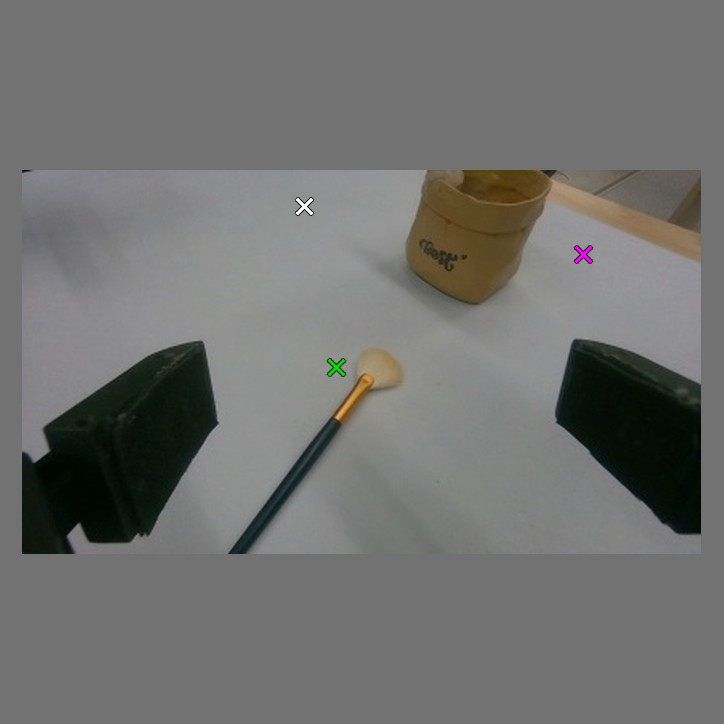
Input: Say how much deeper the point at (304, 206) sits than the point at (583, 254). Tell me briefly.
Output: 2.1 inches more distance.
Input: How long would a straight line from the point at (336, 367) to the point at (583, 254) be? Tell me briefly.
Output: Roughly 9.5 inches in a straight line.
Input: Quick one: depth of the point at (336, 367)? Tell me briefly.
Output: 8.6 inches, roughly.
